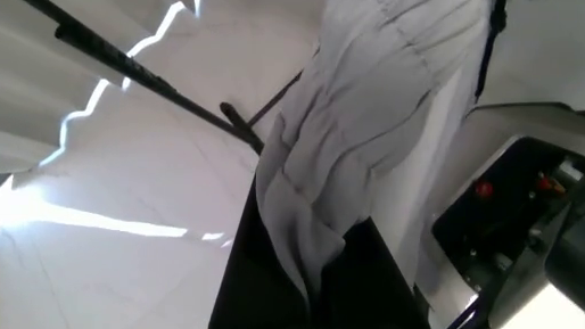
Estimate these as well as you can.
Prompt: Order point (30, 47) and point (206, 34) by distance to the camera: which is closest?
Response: point (30, 47)

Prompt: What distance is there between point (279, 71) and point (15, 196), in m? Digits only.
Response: 1.25

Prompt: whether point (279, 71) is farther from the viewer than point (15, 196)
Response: No

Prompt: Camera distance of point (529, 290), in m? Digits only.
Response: 0.25

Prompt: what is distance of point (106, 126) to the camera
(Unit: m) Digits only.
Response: 1.40

